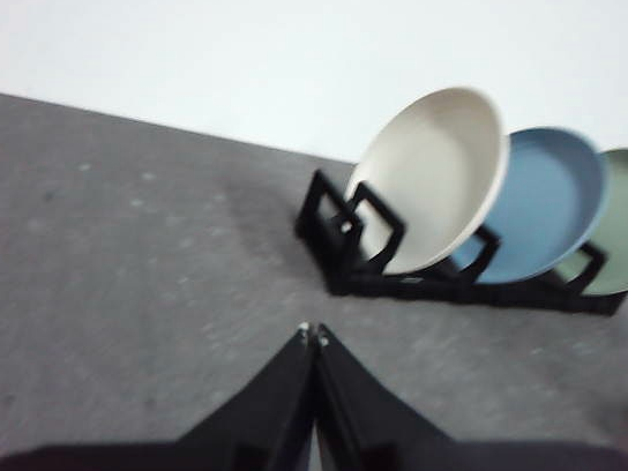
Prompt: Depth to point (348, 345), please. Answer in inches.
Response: It's about 16.6 inches away.

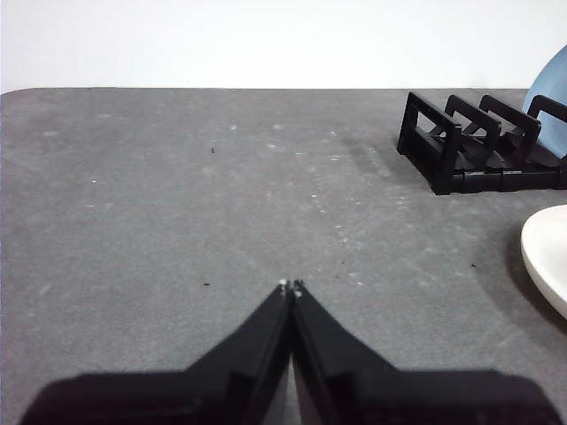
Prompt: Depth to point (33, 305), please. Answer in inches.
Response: It's about 10.9 inches away.

